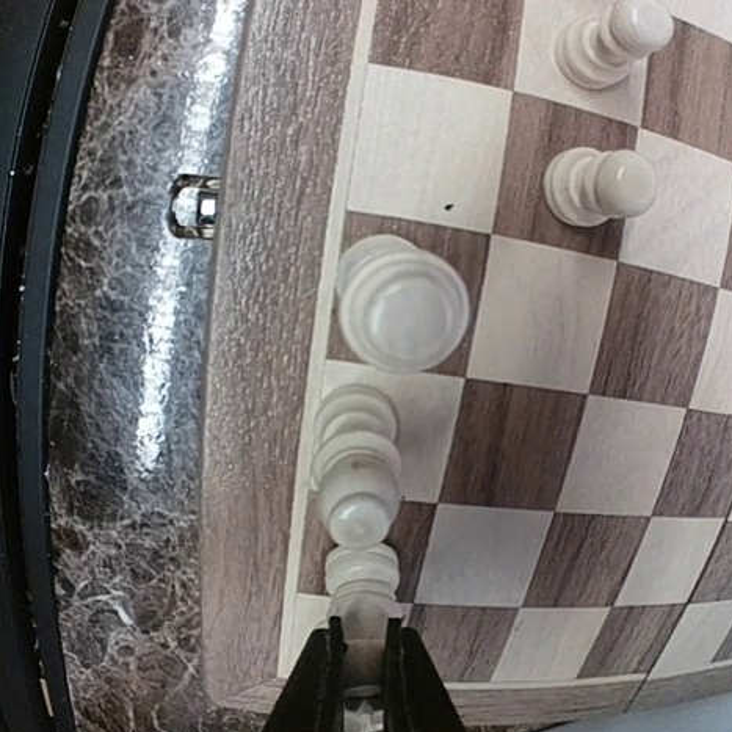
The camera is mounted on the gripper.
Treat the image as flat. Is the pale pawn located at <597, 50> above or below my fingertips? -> above
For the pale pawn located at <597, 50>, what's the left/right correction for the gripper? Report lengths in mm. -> 44 to the right
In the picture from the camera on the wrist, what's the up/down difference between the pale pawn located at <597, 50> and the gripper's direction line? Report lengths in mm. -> 108 up
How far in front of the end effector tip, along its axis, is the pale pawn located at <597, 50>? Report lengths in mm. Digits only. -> 39
